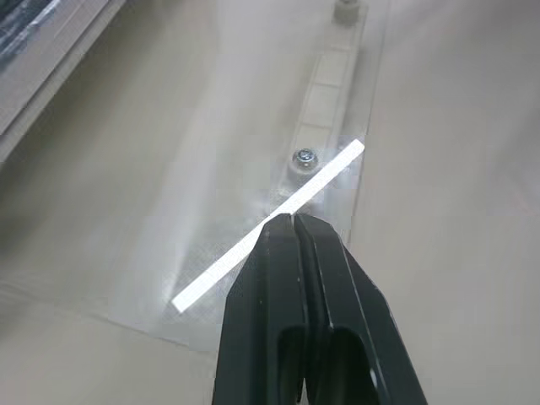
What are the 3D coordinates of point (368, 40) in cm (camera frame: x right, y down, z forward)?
(5.2, -8.6, 17.4)

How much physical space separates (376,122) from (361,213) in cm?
4.5

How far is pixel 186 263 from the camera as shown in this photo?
12.0 cm

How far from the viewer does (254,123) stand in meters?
0.151

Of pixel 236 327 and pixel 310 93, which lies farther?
pixel 310 93

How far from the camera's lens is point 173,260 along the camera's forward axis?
12.1 cm

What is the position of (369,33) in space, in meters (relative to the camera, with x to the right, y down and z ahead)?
(0.053, -0.091, 0.176)

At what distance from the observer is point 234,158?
0.465 feet

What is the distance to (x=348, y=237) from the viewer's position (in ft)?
0.396

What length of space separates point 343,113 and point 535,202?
0.084 meters

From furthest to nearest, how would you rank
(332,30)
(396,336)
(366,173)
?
(332,30) > (366,173) > (396,336)

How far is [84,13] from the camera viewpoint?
5.67 inches

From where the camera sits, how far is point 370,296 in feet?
0.206

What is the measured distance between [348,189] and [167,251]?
7.2cm

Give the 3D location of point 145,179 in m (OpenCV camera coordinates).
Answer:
(-0.053, -0.011, 0.142)

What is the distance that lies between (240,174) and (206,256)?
0.122ft

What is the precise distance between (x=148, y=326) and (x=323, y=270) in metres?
0.069

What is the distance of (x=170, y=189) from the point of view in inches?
5.45

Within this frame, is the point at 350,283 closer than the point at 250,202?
Yes

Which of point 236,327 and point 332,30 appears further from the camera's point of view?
point 332,30

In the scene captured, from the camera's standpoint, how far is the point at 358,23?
0.594 ft

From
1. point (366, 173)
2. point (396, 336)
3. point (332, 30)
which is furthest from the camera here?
point (332, 30)

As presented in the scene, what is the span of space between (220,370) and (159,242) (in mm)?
80
